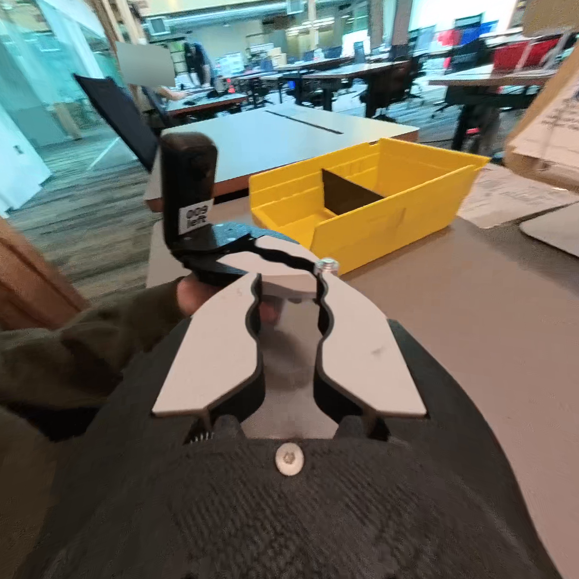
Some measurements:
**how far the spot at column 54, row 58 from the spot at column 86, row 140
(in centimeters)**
120.7 cm

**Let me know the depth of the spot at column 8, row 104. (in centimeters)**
352.3 cm

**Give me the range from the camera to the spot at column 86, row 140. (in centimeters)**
457.3 cm

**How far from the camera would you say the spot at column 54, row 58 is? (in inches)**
161.7 in

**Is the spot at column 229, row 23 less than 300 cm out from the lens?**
no

